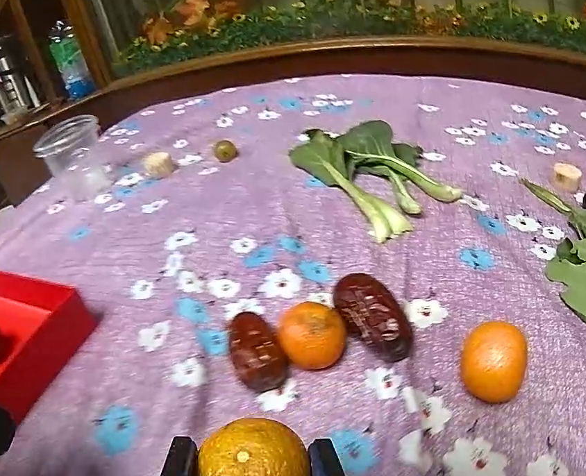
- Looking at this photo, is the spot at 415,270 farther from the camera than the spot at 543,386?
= yes
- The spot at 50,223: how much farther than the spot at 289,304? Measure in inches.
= 6.9
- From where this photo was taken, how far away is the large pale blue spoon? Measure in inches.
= no large pale blue spoon in this image
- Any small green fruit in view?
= yes
